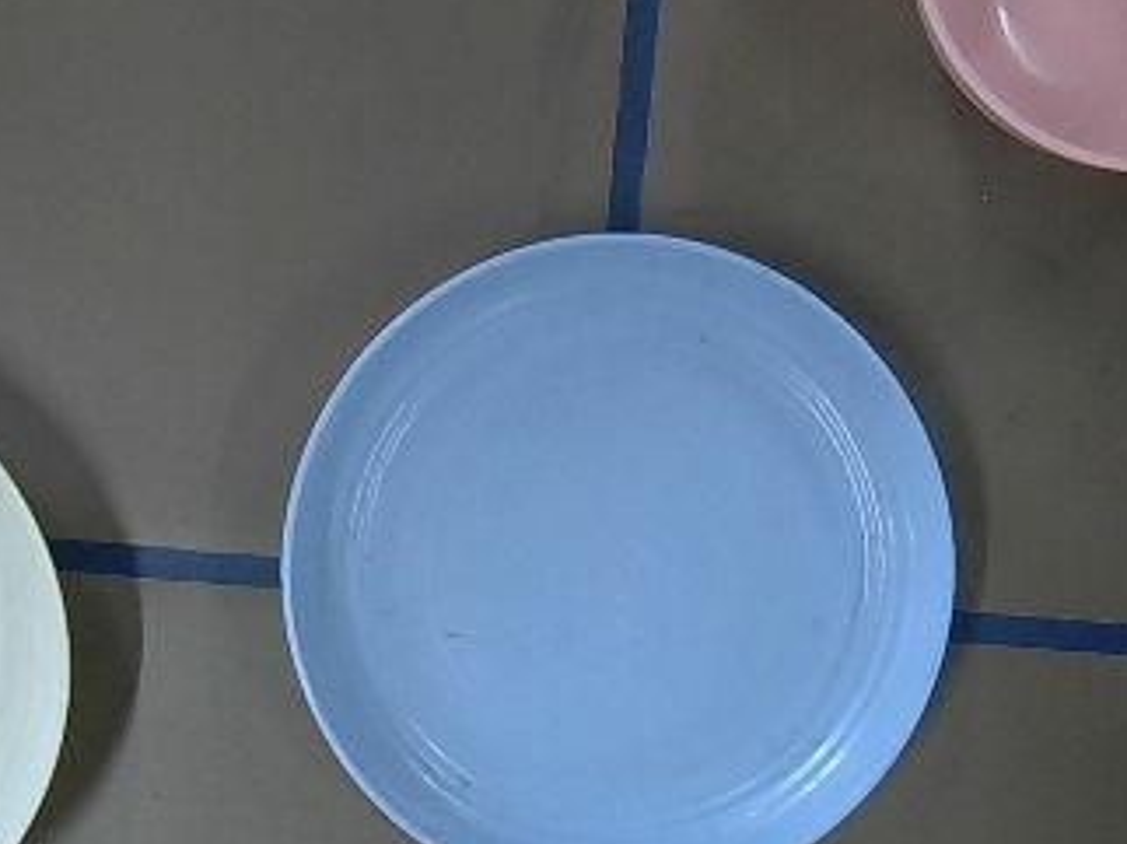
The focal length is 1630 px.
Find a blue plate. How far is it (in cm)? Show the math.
Pixel: (624, 534)
Endpoints: (285, 569), (953, 569)
Size in pixels = 953 - 285 = 668 px
True size ≈ 20.2 cm
Distance = focal length · true size / size in pixels = 1630 · 20.2 / 668 = 49.3 cm
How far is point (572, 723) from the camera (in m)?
0.51
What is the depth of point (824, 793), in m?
0.50
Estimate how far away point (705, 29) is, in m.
0.50
